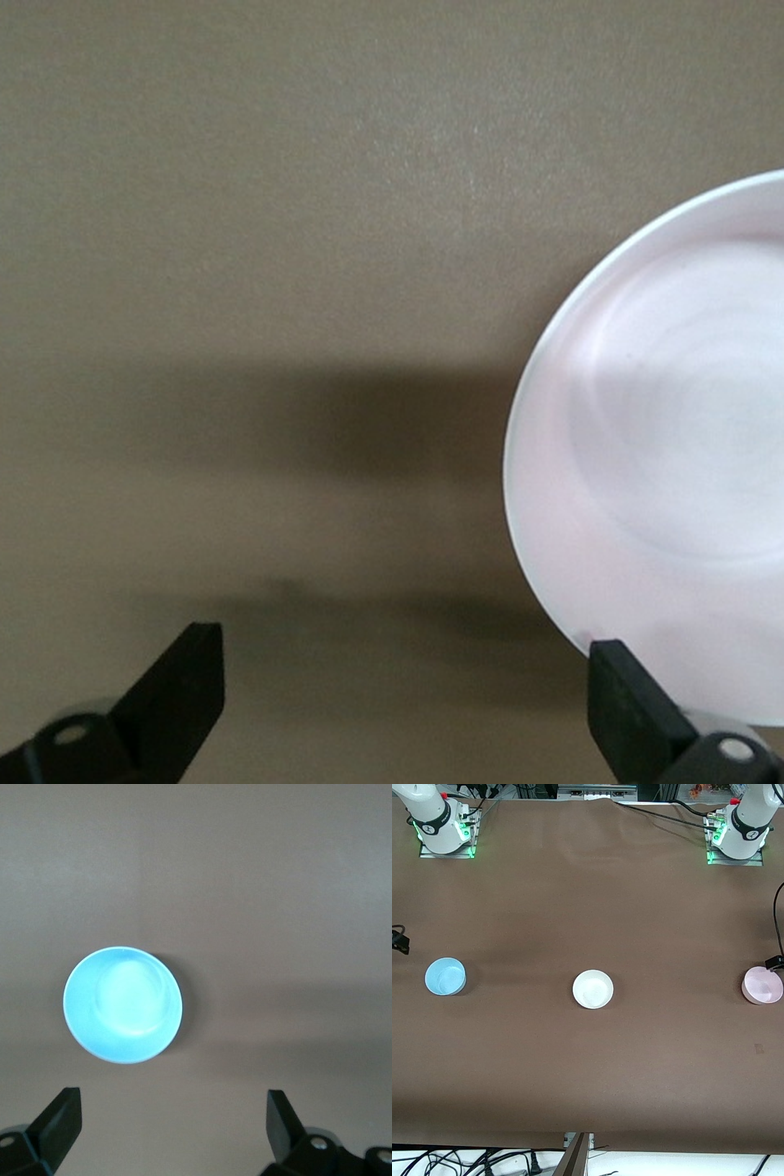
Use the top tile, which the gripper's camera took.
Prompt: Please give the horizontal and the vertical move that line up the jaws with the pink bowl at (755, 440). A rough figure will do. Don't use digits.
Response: four inches to the right, two inches up

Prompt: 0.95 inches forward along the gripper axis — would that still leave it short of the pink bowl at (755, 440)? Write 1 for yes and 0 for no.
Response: 0

